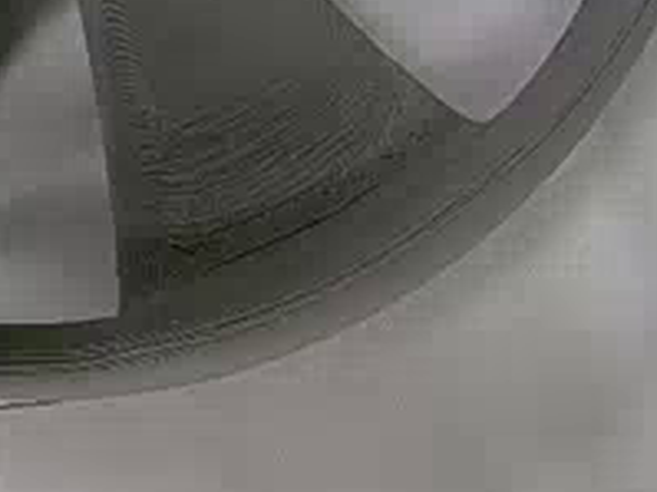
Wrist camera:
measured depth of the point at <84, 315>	17.2 cm
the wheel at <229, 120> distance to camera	16.5 cm
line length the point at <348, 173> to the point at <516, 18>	6.4 cm
